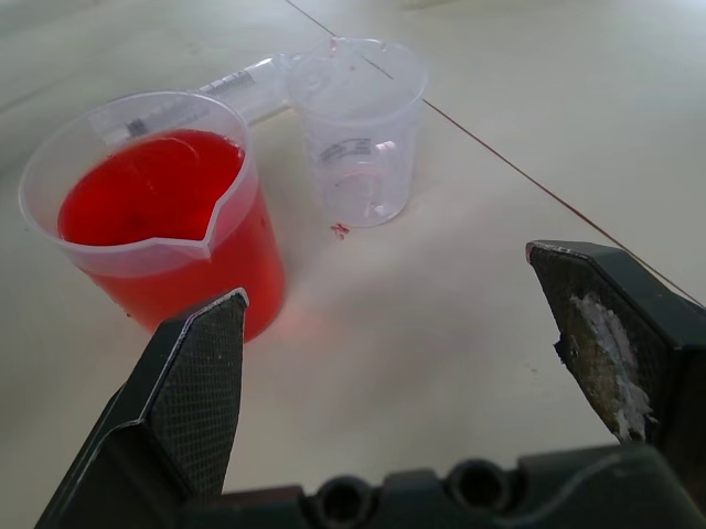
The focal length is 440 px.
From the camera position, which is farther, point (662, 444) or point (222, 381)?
point (222, 381)

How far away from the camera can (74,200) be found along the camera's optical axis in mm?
180

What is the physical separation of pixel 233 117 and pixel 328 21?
0.968 ft

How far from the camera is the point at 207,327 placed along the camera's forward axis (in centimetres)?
8.2

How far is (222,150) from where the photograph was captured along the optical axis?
19.7cm

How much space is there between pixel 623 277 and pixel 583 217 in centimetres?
22.7

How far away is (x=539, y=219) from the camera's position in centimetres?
27.1

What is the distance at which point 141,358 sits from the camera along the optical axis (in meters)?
0.070

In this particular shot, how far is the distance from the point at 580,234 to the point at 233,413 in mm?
245

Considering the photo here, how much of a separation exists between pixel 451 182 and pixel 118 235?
0.203 m

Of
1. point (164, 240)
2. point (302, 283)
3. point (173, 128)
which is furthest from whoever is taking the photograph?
point (302, 283)

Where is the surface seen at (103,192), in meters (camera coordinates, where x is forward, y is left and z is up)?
(0.192, 0.109, 0.031)

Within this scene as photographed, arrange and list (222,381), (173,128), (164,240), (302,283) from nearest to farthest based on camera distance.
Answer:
(222,381)
(164,240)
(173,128)
(302,283)

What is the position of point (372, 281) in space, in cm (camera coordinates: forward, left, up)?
(25.0, -1.4, -1.1)

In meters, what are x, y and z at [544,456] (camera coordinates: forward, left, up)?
(0.050, -0.023, -0.023)

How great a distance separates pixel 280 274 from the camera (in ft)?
0.779

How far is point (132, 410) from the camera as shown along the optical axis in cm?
6.0

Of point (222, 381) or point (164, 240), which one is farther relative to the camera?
point (164, 240)

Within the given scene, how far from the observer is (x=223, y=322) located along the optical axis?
0.091 metres

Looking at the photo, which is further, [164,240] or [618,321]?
[164,240]

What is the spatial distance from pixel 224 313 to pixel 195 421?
0.087ft

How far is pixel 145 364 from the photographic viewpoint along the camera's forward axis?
0.068m

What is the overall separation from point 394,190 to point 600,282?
0.191m
